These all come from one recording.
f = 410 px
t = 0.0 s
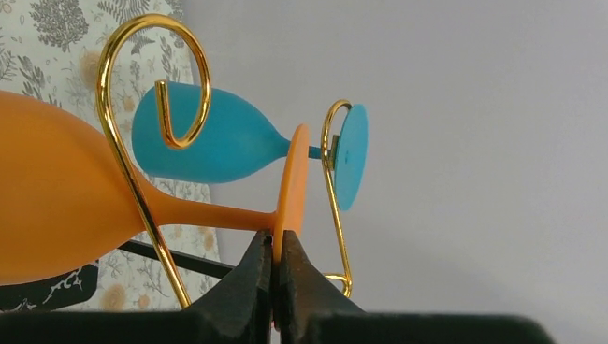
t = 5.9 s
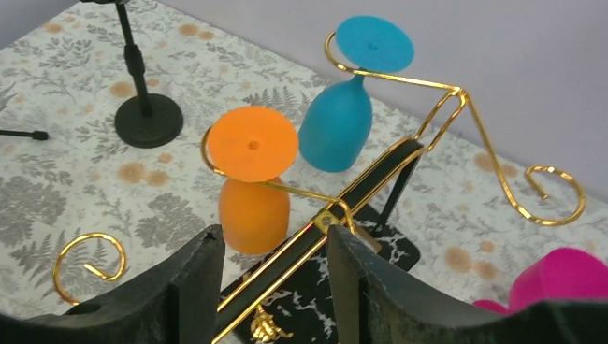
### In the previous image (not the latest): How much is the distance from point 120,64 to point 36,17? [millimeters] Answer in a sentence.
A string stretched from point 120,64 to point 36,17 would measure 105 millimetres.

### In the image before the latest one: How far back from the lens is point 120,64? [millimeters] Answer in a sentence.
The scene depth at point 120,64 is 450 millimetres.

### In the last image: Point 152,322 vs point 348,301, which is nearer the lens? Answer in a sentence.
Measured from the camera, the closer of point 152,322 and point 348,301 is point 152,322.

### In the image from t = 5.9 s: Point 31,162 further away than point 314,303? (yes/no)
yes

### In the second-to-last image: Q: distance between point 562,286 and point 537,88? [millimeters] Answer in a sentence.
The vector from point 562,286 to point 537,88 has a length of 257 millimetres.

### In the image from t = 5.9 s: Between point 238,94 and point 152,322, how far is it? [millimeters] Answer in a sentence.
Going straight from point 152,322 to point 238,94 covers 682 millimetres.

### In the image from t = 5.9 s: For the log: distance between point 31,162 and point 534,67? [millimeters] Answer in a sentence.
Measured point to point, point 31,162 and point 534,67 are 750 millimetres apart.

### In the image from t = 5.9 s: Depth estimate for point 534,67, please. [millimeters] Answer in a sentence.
From the lens, point 534,67 is about 598 millimetres away.

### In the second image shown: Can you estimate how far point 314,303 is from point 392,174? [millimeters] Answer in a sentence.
The distance from point 392,174 to point 314,303 is 246 millimetres.

